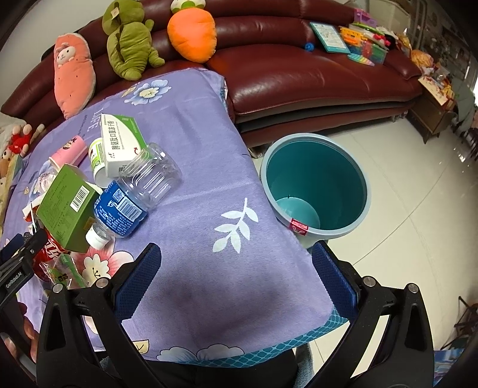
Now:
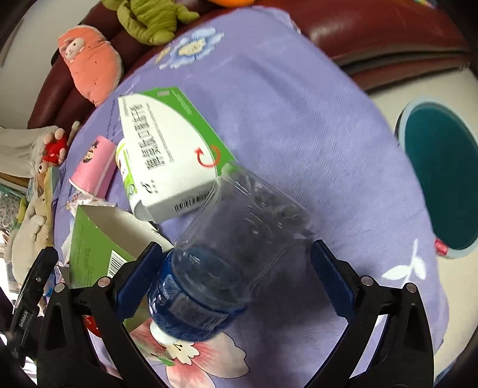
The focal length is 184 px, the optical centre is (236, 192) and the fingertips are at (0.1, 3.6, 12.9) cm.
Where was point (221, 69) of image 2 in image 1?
[159, 112]
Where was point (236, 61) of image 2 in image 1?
[169, 109]
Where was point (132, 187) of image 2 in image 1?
[98, 162]
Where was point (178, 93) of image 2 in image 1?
[132, 121]
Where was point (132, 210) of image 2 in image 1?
[94, 176]
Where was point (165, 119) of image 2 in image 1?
[124, 131]
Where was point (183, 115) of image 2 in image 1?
[132, 132]
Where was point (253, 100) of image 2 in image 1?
[169, 132]
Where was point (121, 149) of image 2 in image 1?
[94, 144]
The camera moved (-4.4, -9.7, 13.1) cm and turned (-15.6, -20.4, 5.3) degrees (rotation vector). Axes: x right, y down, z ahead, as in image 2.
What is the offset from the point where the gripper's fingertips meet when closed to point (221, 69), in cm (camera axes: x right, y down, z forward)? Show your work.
Same point in image 1: (159, 112)
Lens distortion: too large to triangulate
Depth by eye ≈ 20.2 cm
Right of the camera ≈ -2.0 cm
Down from the camera ≈ -16.2 cm
Offset = (right, down, depth) − fingertips = (-2.0, -16.2, 20.2) − (0.1, 3.6, 12.9) = (-2.1, -19.8, 7.3) cm
Between the fingers? no
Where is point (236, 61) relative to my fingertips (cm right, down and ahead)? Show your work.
Same point in image 1: (169, 109)
Lens distortion: too large to triangulate
Depth by eye ≈ 19.6 cm
Right of the camera ≈ 0.1 cm
Down from the camera ≈ -17.1 cm
Offset = (right, down, depth) − fingertips = (0.1, -17.1, 19.6) − (0.1, 3.6, 12.9) = (0.0, -20.7, 6.7) cm
Between the fingers? no
